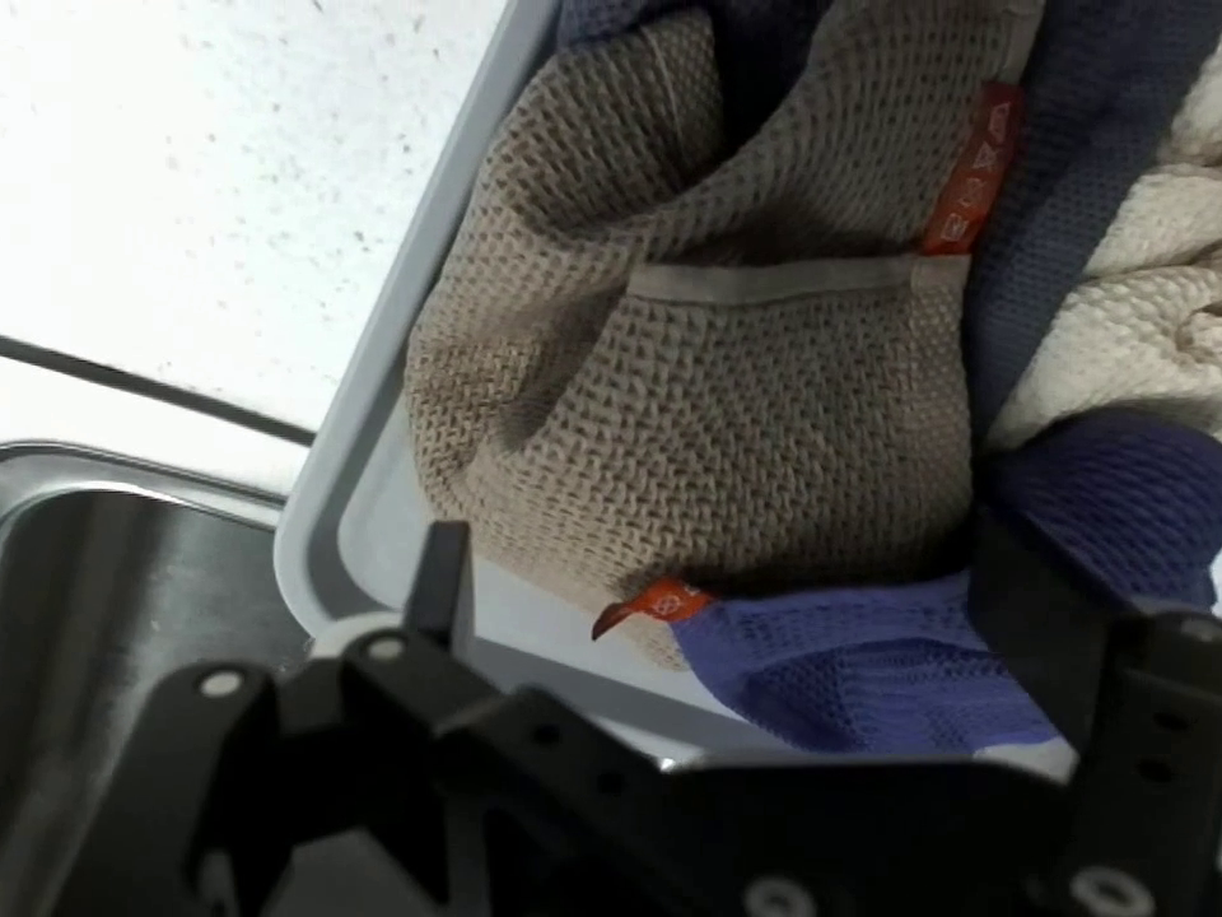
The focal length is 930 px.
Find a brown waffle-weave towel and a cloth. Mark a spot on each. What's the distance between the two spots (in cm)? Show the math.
Brown waffle-weave towel: at (689, 418), depth ≈ 21.8 cm
Cloth: at (859, 670), depth ≈ 26.5 cm
Difference across the image ≈ 9.0 cm
Depth difference = 26.5 - 21.8 = 4.7 cm
Total distance = √(difference across the image² + depth difference²) = √(9.0² + 4.7²) = 10.2 cm
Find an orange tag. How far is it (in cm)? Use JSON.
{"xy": [966, 199], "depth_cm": 23.8}
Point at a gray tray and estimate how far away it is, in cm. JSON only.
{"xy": [355, 520], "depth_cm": 33.6}
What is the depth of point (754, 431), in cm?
22.6
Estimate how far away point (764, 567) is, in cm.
24.0
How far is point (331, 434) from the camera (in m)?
0.300
